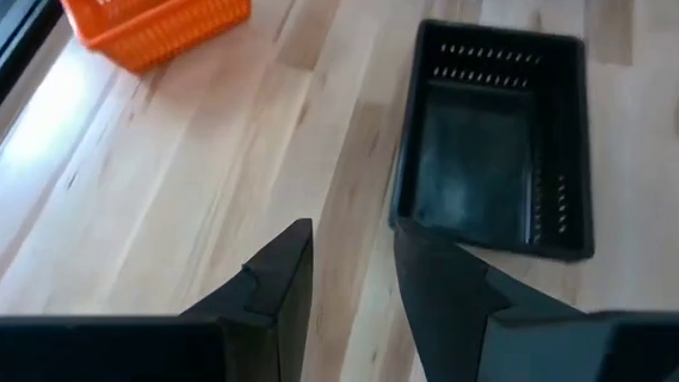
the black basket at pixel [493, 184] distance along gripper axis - 18 cm
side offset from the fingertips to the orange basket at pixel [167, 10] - left: 14 cm
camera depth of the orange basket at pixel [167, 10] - 31 cm
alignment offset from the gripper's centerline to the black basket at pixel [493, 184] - right: 12 cm, down: 6 cm
